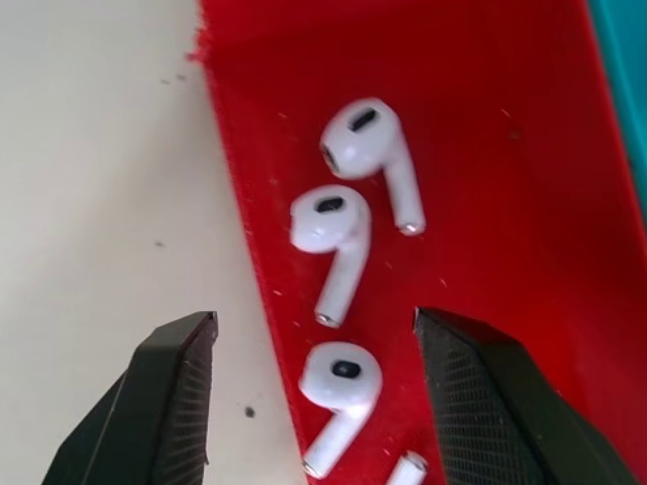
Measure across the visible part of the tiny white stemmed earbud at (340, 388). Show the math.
Actual size ≈ 2.8 cm
Opposite edges: (340, 343), (340, 456)
Size in the image = 456 - 343 = 113 px
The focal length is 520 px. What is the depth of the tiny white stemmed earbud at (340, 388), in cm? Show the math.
Distance = focal length * actual size / size in the image = 520 * 2.8 / 113 = 12.9 cm
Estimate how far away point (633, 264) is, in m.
0.11
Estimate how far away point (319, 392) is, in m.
0.12
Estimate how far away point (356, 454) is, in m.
0.13
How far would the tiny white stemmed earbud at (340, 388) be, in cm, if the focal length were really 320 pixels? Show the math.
Distance = focal length * actual size / size in the image = 320 * 2.8 / 113 = 7.9 cm
